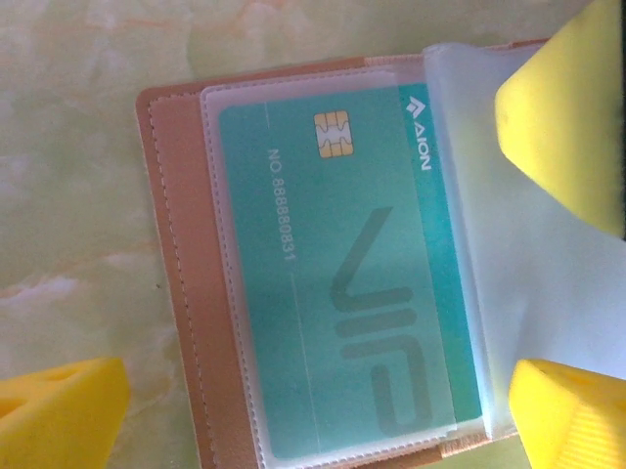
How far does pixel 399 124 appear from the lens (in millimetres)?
96

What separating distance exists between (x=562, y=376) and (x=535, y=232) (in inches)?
1.51

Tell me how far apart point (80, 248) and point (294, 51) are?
0.08 metres

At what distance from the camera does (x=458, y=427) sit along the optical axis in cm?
9.9

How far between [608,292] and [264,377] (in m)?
0.09

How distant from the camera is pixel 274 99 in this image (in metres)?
0.10

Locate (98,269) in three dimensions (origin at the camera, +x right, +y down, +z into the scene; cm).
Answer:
(-5.5, 0.9, 9.8)

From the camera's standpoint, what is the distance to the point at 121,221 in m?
0.10

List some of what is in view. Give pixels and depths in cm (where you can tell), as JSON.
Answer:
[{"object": "card holder", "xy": [181, 293], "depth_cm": 9.5}, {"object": "clear leaf", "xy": [528, 282]}]

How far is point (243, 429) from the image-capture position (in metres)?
0.09

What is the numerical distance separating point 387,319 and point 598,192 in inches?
2.02

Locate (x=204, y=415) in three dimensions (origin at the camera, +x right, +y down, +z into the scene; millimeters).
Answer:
(-26, 44, 94)

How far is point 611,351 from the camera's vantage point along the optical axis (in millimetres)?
102

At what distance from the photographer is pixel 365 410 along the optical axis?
94 mm

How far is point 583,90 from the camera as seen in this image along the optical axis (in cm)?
5.8
